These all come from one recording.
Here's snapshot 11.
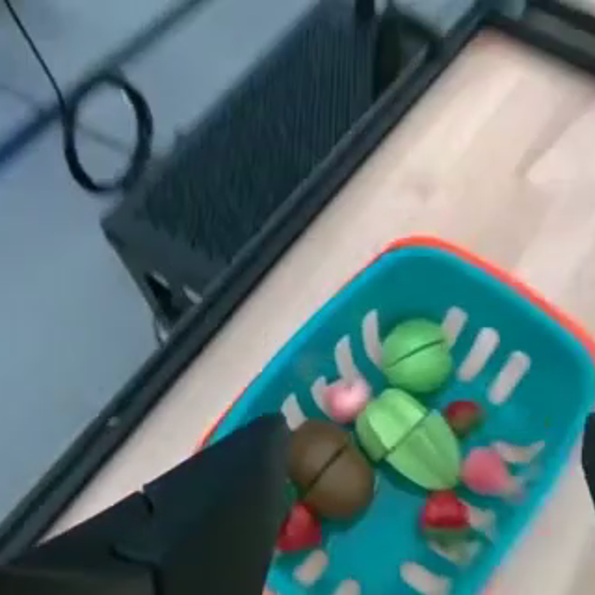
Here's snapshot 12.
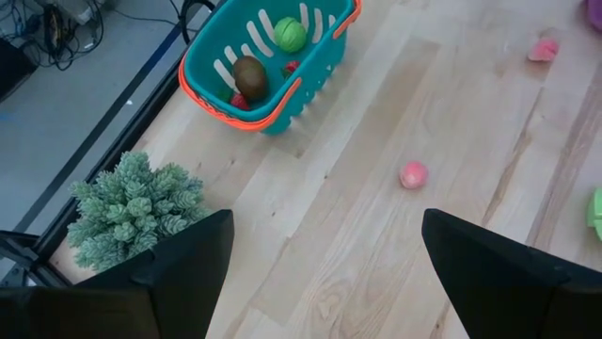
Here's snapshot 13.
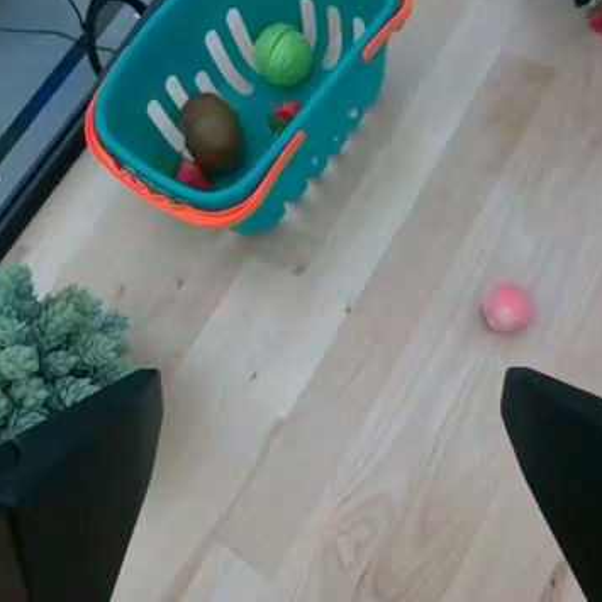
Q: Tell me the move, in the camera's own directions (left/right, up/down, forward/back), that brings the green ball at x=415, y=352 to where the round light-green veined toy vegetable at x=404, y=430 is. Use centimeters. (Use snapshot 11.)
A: Left 0.8 centimeters / down 4.6 centimeters / back 3.1 centimeters
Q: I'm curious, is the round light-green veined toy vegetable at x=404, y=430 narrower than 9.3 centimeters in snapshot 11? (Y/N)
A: Y
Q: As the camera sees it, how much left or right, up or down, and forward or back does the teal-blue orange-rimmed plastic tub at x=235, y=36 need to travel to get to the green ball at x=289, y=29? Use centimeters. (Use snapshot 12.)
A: Right 7.7 centimeters / up 1.4 centimeters / forward 1.0 centimeters
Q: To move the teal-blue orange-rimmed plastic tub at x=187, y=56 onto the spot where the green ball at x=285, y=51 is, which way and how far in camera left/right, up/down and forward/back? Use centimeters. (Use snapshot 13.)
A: Right 8.0 centimeters / up 0.7 centimeters / forward 0.7 centimeters
